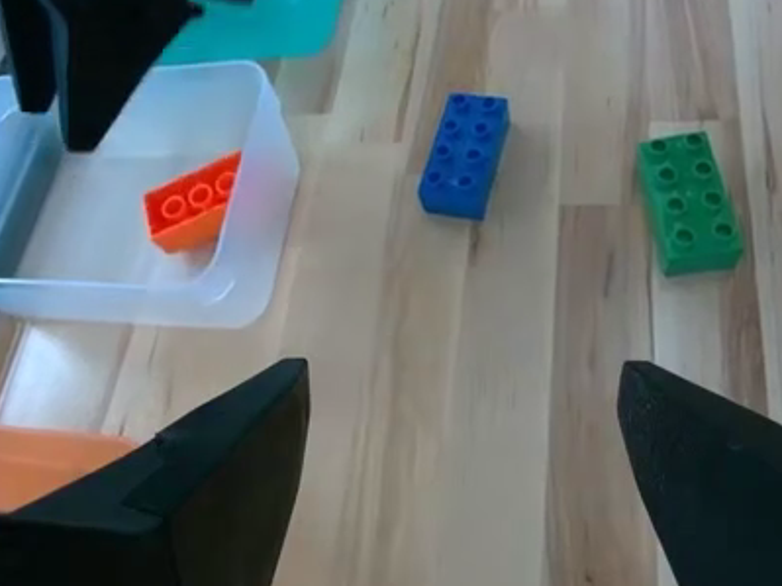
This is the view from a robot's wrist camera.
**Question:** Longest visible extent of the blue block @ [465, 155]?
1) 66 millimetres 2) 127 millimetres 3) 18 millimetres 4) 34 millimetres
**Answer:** 1)

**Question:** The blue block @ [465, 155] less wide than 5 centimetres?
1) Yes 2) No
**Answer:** 1)

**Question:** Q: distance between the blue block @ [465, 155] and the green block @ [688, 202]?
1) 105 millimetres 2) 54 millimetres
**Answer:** 1)

